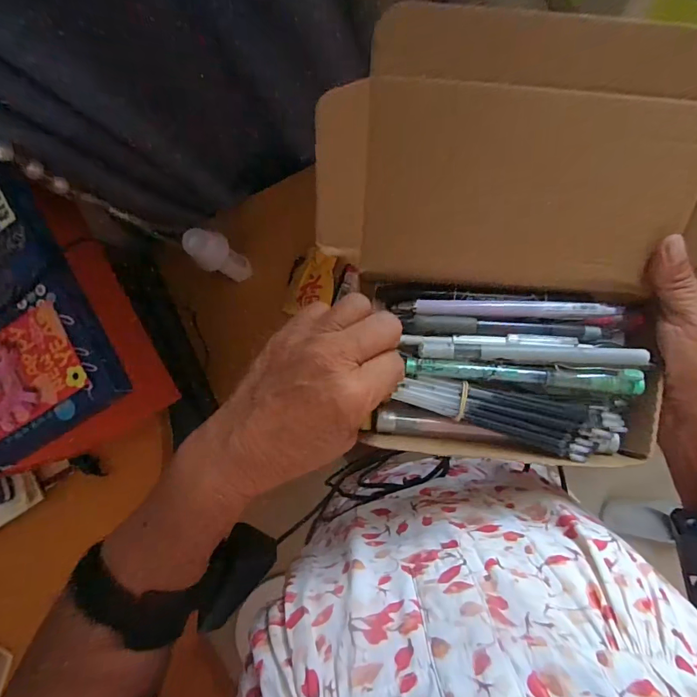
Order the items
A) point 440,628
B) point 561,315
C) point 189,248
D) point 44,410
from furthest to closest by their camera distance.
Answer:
1. point 189,248
2. point 44,410
3. point 561,315
4. point 440,628

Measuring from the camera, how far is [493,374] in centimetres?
26.1

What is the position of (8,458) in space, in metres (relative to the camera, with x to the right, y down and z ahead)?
(-0.318, 0.107, 0.409)

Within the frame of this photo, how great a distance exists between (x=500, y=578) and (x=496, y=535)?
37 millimetres

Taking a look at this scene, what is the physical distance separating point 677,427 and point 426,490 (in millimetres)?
182

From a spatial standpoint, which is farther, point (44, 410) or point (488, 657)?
point (44, 410)

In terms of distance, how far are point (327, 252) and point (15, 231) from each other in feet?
1.082

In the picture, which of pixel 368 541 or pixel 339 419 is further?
pixel 368 541

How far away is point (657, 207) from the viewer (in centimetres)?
24.9

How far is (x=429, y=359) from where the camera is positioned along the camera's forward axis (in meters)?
0.267

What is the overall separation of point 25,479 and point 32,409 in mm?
243

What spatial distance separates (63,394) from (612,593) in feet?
1.443

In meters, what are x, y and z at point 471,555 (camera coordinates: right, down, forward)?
(0.074, 0.125, 0.240)

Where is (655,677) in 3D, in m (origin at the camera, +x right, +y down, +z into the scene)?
(0.134, 0.143, 0.165)

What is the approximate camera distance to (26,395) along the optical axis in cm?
39.5

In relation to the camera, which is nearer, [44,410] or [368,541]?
[368,541]

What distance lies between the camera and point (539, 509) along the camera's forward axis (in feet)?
0.904

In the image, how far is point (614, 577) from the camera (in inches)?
8.21

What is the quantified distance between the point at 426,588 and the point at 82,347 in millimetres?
353

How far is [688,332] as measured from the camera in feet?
0.798

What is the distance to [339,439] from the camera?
0.705ft

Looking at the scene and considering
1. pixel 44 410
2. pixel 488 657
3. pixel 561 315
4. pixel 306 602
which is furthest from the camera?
pixel 44 410

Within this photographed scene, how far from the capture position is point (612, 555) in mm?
223
